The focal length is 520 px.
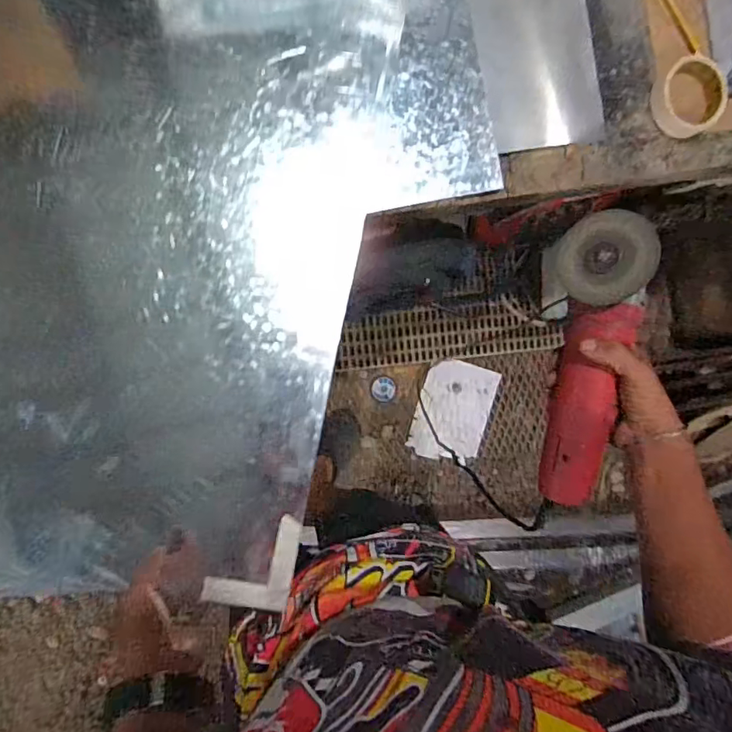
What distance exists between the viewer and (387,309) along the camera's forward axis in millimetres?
1443

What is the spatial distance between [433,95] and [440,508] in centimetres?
111.5

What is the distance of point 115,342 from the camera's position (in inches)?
22.71

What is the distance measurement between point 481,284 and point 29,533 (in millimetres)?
1172

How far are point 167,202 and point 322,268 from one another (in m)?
0.185

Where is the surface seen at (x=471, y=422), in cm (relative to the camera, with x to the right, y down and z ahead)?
(30.4, 16.2, 150.3)

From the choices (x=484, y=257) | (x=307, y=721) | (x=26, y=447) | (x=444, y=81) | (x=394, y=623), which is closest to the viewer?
(x=307, y=721)

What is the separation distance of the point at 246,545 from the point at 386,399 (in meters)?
0.923

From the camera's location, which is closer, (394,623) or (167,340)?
(394,623)

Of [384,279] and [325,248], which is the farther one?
[384,279]

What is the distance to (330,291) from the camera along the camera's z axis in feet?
1.981

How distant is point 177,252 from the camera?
22.92 inches

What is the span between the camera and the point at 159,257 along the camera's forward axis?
57.8 centimetres

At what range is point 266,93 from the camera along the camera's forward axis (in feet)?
1.942

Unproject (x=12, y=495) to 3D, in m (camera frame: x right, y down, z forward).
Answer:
(-0.370, 0.135, 0.544)

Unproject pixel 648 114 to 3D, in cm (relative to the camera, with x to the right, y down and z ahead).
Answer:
(36.9, -32.8, 67.9)

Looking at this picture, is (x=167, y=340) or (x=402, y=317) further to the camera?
(x=402, y=317)

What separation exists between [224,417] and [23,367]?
0.213 m

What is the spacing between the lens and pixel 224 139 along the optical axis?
1.916ft

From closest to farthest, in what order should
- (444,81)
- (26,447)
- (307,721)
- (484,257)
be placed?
(307,721) < (26,447) < (444,81) < (484,257)

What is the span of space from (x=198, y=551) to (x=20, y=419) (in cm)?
23.5

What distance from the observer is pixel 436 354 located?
58.28 inches

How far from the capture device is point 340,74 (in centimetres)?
60.5
